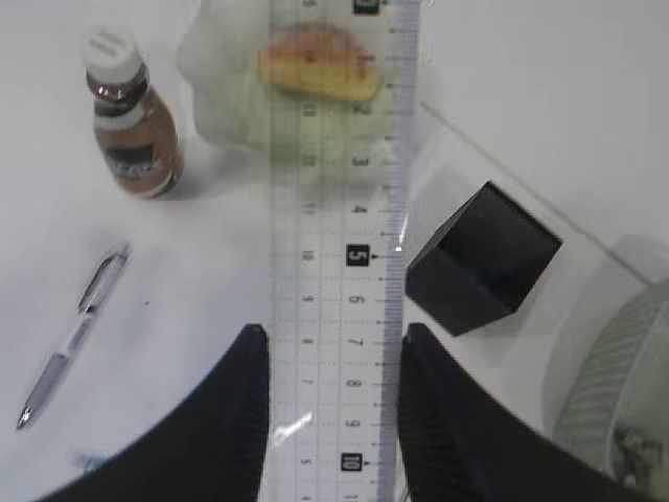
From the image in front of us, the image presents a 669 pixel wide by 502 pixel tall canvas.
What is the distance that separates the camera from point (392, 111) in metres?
0.10

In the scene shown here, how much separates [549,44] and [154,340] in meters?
0.52

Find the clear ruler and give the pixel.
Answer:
[337, 261]

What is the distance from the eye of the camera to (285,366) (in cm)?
11.3

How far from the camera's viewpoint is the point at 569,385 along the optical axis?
46.0 cm

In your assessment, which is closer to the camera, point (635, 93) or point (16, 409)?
point (16, 409)

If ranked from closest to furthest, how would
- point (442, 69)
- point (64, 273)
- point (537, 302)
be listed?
1. point (64, 273)
2. point (537, 302)
3. point (442, 69)

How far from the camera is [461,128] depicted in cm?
53.4

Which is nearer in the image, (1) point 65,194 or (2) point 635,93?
(1) point 65,194

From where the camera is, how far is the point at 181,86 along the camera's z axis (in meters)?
0.49

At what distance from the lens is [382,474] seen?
0.12 m

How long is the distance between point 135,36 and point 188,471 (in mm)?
524

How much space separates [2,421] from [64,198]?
18.0 cm

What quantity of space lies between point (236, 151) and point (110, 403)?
0.777ft

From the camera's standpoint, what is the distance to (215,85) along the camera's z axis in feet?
1.57

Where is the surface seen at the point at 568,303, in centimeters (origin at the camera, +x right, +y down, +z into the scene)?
(21.8, 6.9, 48.7)

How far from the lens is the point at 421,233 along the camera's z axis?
0.49 m

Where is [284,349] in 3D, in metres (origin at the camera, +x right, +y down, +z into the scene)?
(-0.011, 0.026, 0.112)
